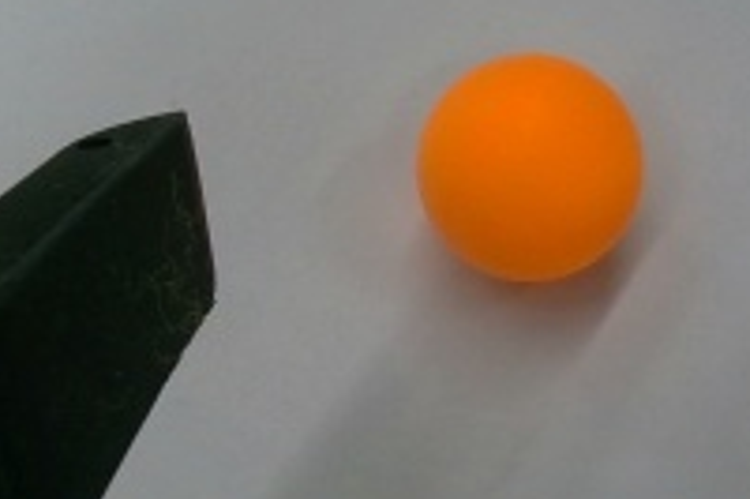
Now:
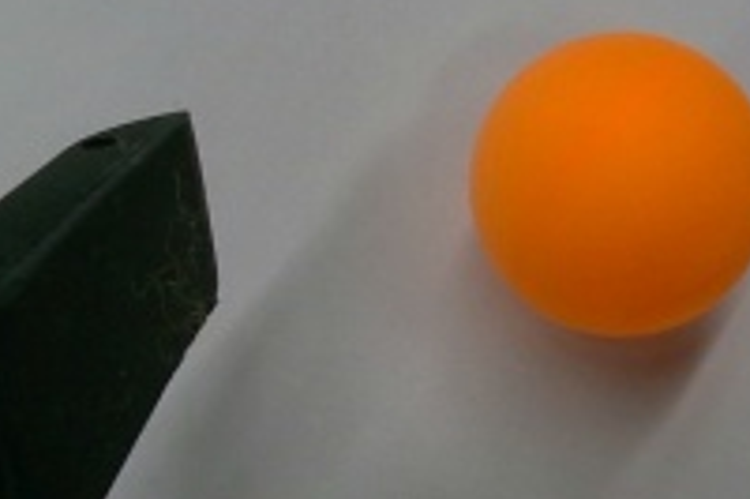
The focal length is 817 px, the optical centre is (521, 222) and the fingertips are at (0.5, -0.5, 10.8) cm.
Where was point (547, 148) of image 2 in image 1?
[471, 139]
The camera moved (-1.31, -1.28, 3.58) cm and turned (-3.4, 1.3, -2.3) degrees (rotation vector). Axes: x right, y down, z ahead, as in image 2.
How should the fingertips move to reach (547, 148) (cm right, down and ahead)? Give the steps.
Match in image 1: (471, 139)
Lens distortion: small
Corrected for the turn = (471, 139) rotated by (3.4, -1.3, 2.3) degrees = (456, 87)
Disparity in x = 456 − 547 = -91 px
Pixels from centre = 456 − 521 = -65 px
Depth = (focal length × move right − pixels from centre × move ahead) / disparity = (817 × (-1.31) − (-65) × 3.58) / (-91) = (-1070.27 − (-232.7)) / (-91) = -837.57 / (-91) = 9.2 cm
Right of the camera = (x − centre x) × depth / focal length = (547 − 521) × 9.2 / 817 = 0.3 cm
Down from the camera = (y − centre y) × depth / focal length = (148 − 222) × 9.2 / 817 = -0.8 cm
Offset = (right, down, depth) − fingertips = (0.3, -0.8, 9.2) − (0.5, -0.5, 10.8) = (-0.2, -0.3, -1.6) cm
If I closed now, would that point be between the fingertips? yes
